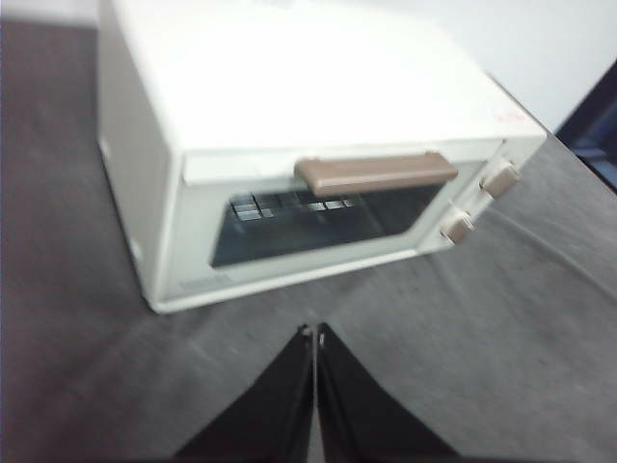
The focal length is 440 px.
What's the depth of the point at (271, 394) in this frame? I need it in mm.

approx. 83 millimeters

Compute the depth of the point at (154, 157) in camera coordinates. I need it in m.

approx. 0.270 meters

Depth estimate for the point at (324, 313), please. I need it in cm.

approx. 45.2 centimeters

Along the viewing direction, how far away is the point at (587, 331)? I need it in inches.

approx. 22.9 inches

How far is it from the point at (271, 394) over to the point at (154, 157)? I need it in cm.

approx. 22.1 centimeters

